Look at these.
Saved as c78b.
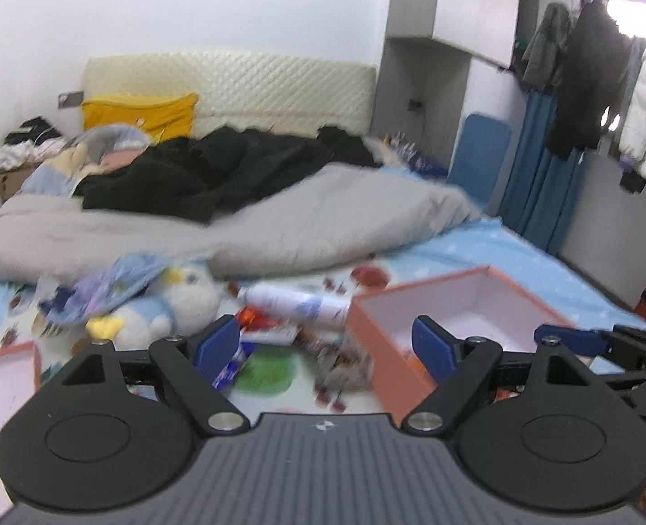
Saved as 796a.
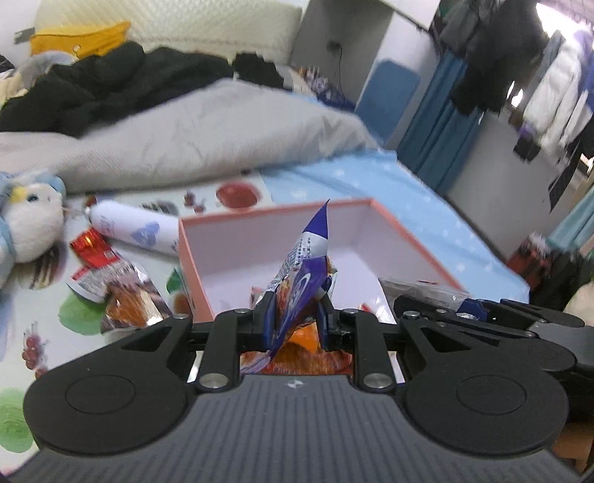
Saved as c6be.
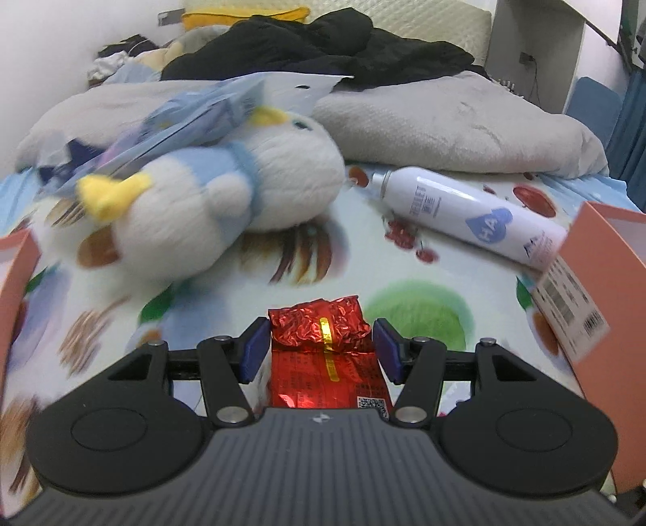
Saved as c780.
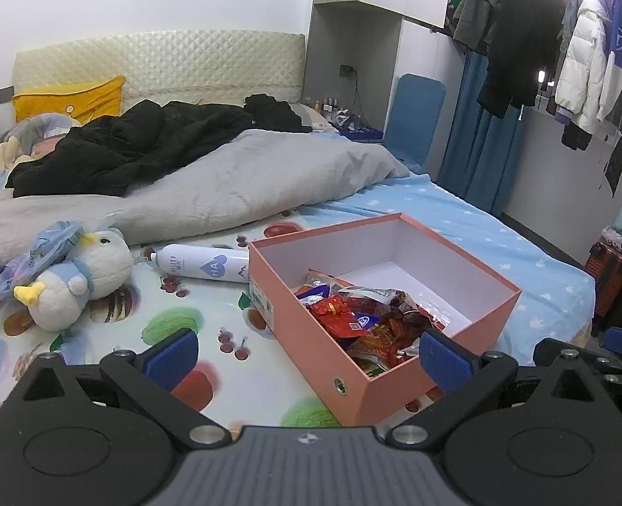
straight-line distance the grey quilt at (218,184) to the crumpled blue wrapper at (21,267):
50.5cm
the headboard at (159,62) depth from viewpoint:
159.1cm
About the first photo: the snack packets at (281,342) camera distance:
57.3cm
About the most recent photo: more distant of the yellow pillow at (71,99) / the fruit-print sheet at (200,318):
The yellow pillow
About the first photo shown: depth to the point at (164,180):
74.6cm
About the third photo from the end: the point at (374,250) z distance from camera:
49.4cm
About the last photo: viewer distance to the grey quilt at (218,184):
80.9cm
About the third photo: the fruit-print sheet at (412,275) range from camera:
26.5cm
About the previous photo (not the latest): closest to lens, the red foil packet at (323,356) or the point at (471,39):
The red foil packet at (323,356)
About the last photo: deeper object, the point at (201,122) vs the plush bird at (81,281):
The point at (201,122)
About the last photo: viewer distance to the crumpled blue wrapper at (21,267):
41.5cm
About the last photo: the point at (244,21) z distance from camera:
176.6cm
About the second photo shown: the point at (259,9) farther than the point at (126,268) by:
104.0cm
